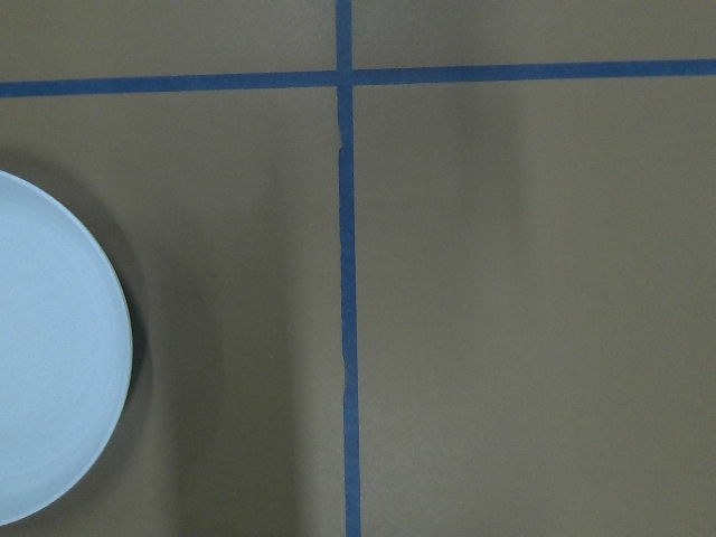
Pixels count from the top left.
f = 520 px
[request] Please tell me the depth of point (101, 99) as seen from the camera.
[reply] 0.337m
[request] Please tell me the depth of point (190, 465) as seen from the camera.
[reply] 0.344m
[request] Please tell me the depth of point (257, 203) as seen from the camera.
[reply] 0.336m
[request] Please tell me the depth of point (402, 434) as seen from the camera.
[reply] 0.339m
